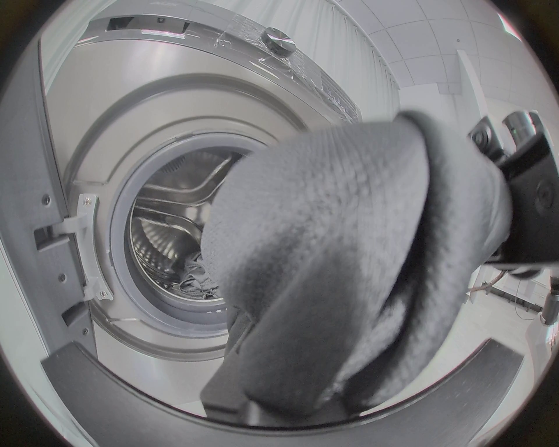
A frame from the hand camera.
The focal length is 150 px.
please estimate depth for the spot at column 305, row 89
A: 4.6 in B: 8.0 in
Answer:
B
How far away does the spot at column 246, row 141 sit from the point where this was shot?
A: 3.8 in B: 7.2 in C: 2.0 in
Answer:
B
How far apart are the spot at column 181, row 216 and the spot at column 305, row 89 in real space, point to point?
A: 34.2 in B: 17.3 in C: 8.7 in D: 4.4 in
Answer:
B
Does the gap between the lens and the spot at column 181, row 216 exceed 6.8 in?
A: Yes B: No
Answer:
A
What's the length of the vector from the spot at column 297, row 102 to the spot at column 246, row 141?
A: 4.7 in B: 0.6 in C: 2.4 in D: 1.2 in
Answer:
A
